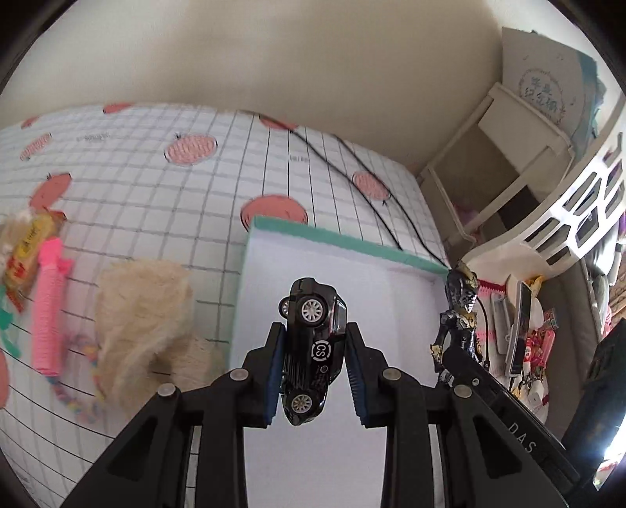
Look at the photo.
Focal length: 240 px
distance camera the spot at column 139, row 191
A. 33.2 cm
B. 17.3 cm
B. 17.3 cm

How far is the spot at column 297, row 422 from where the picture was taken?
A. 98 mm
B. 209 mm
A. 98 mm

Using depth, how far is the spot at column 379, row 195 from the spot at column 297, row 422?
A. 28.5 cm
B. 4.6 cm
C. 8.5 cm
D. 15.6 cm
A. 28.5 cm

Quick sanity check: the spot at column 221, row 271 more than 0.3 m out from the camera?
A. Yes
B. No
B. No

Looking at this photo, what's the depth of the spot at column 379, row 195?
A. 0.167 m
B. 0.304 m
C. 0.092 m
B. 0.304 m

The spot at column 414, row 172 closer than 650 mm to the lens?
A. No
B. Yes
B. Yes

